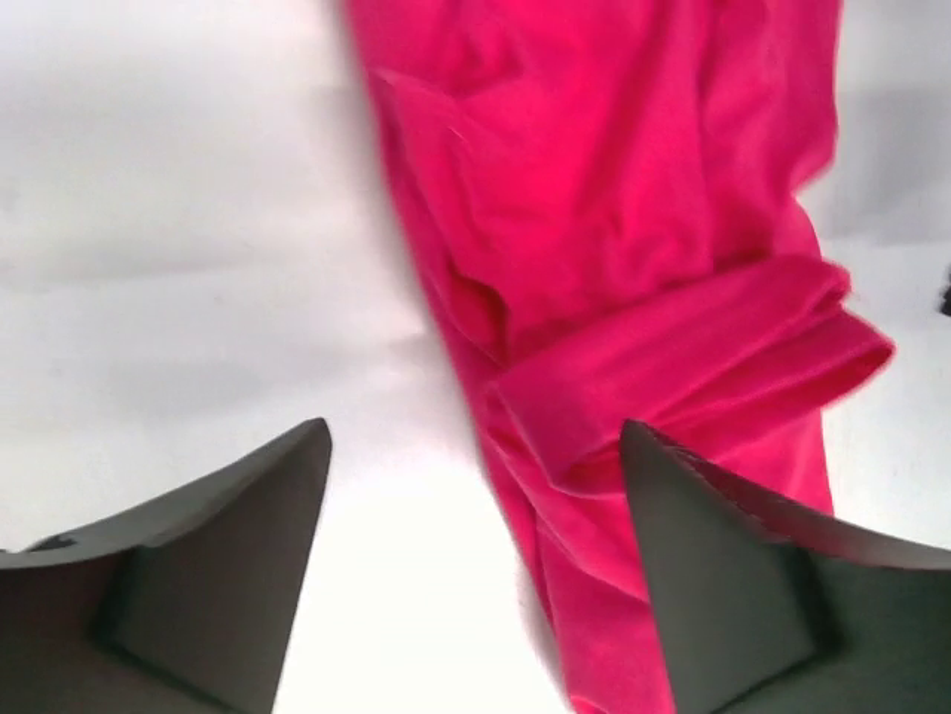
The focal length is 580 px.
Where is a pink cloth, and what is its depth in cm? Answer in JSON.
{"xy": [624, 194], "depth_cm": 19.7}
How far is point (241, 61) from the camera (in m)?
0.18
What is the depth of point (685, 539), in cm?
10.7
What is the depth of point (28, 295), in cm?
17.1
